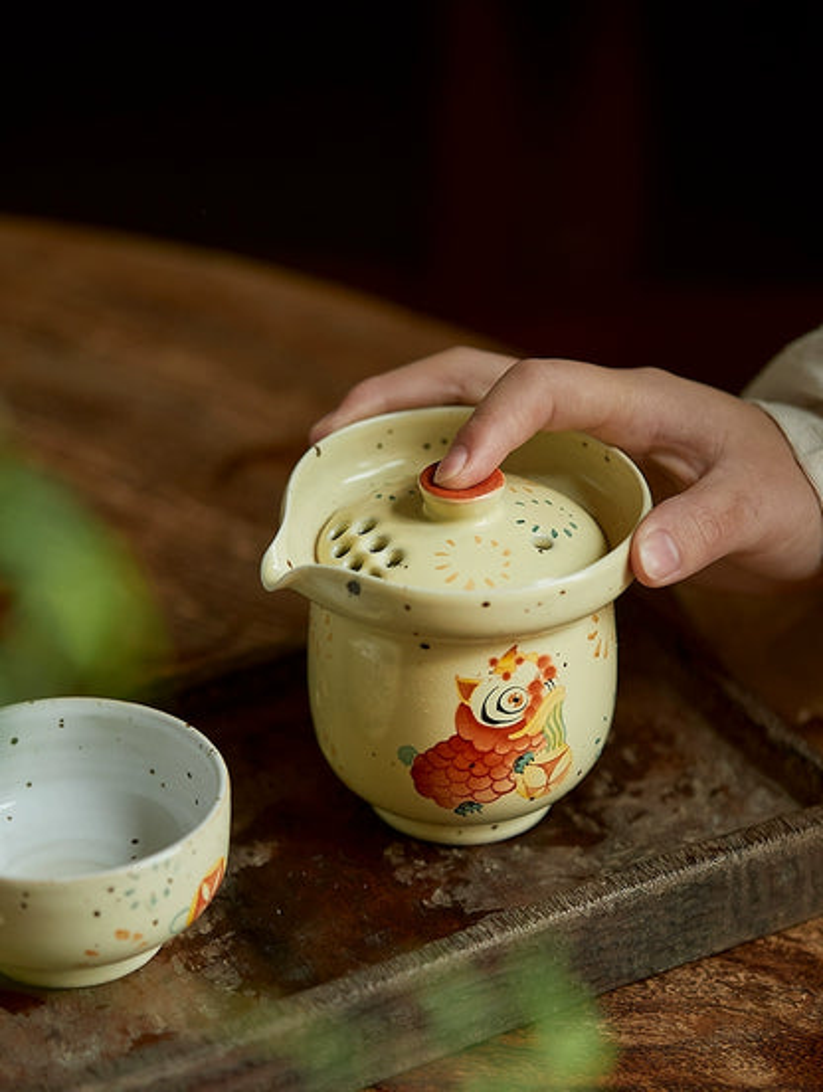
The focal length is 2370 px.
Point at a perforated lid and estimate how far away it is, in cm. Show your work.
Location: (461, 533)
Edges: (319, 535), (602, 535)
Span in pixels = 602 − 319 = 283 px
Actual span ≈ 7.4 cm
Depth = focal length × actual span ÷ span in pixels = 2370 × 7.4 ÷ 283 = 62.0 cm
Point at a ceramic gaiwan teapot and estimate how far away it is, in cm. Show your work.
Location: (459, 618)
Edges: (440, 408), (475, 839)
Span in pixels = √((475 − 440)² + (839 − 408)²) = 432 px
Actual span ≈ 11.4 cm
Depth = focal length × actual span ÷ span in pixels = 2370 × 11.4 ÷ 432 = 62.5 cm
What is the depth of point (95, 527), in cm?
83.1
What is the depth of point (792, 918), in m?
0.65
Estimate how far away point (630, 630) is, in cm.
75.5
